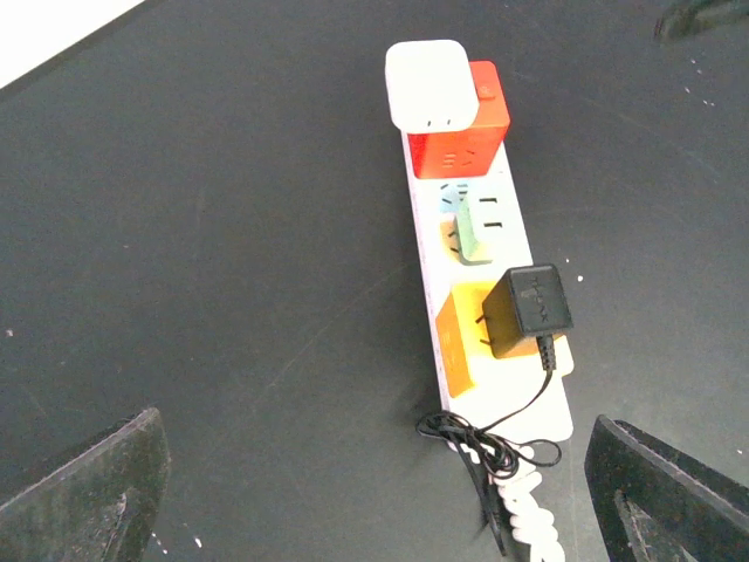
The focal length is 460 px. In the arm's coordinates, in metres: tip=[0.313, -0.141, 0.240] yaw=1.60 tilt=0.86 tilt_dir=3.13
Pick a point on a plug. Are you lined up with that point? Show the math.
Plug: at (527, 310)
Where the gripper would land if it went straight down: (364, 470)
Error right in the picture ≈ 0.072 m
Error up in the picture ≈ 0.066 m
Picture right, in the arm's axes = (cos(yaw), sin(yaw)) = (cos(1.60), sin(1.60)) = (-0.029, 1.000)
Picture up, in the arm's axes = (-sin(yaw), cos(yaw)) = (-1.000, -0.029)
Move = error right × picture right + error up × picture up = 0.072 × (-0.029, 1.000) + 0.066 × (-1.000, -0.029) = (-0.068, 0.070) m
Target = tip + move = (0.313, -0.141) + (-0.068, 0.070) = (0.245, -0.071) m
Length of the move = √((-0.068)² + 0.070²) = 0.098 m
Lined up (within 0.02 m)? 0.098 ≥ 0.02, so no
